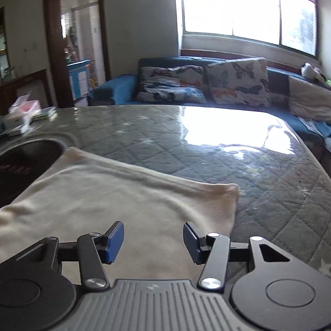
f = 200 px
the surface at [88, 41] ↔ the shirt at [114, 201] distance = 442.6 cm.
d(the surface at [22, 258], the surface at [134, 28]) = 221.3 cm.
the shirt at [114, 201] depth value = 23.1 cm.
